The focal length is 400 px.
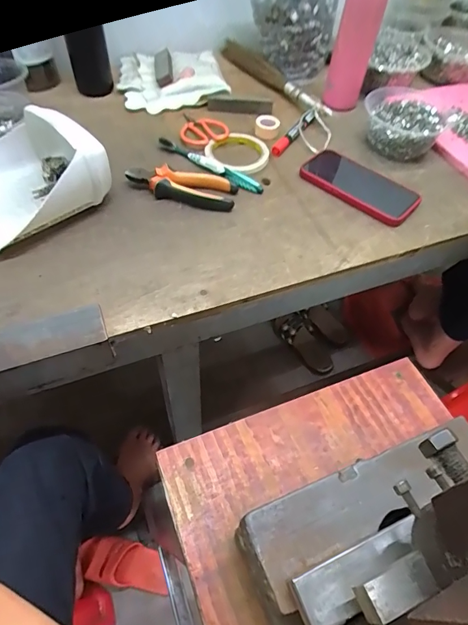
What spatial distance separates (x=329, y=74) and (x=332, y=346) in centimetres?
75.8

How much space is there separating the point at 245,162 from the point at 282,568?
515 mm

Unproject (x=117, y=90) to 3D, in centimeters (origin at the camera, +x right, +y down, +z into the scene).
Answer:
(-20.6, -39.2, 71.6)

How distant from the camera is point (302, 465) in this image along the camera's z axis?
39.7cm

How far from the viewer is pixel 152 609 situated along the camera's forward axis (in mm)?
854

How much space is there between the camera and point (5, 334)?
0.408m

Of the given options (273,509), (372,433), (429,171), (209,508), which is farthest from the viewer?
(429,171)

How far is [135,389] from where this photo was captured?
3.792ft

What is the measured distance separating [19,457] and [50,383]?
0.112 metres

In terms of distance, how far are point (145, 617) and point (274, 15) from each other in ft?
3.883

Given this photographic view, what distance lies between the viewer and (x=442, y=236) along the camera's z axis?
1.762 feet

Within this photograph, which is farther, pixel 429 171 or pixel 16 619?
pixel 429 171

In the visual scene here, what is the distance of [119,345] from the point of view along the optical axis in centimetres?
44.1

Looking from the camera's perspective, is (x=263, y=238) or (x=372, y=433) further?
(x=263, y=238)

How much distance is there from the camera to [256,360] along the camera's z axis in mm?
1236

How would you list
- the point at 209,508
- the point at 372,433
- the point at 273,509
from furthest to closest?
1. the point at 372,433
2. the point at 209,508
3. the point at 273,509

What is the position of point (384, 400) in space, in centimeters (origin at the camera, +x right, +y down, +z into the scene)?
(16.2, 9.5, 43.8)

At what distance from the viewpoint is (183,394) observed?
0.630 m

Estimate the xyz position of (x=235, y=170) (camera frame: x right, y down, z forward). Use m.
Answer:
(0.002, -0.204, 0.583)

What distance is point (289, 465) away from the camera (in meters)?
0.393

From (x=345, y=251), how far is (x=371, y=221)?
7.1 cm

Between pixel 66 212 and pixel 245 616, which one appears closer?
pixel 245 616

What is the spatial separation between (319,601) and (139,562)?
2.525 feet
